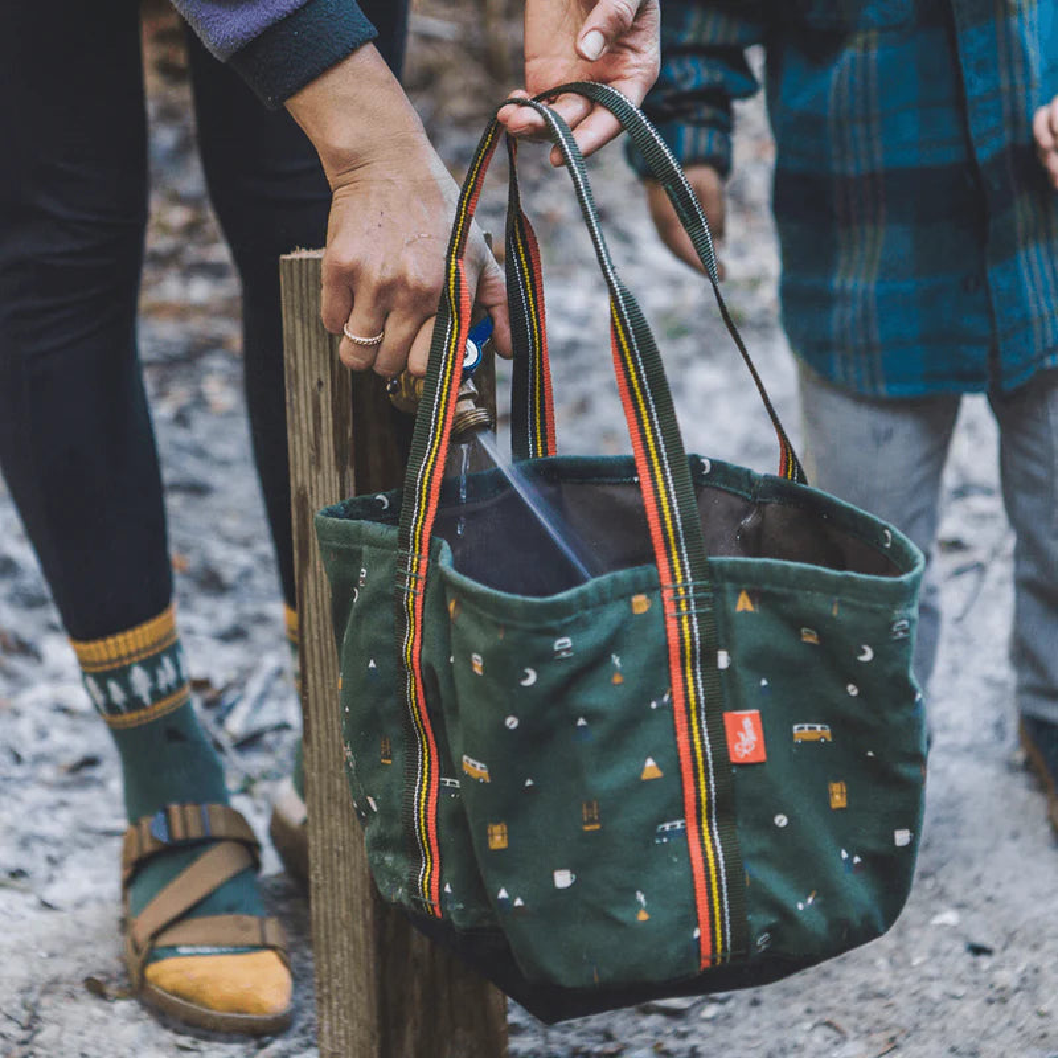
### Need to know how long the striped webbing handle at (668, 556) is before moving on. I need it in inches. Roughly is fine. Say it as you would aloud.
Eighteen inches

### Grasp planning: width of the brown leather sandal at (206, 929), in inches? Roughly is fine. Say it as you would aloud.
Four inches

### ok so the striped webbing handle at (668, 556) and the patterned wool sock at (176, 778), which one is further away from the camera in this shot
The patterned wool sock

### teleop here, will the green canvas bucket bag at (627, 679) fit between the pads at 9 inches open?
No

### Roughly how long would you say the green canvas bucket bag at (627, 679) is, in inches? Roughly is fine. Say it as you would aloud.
Eighteen inches

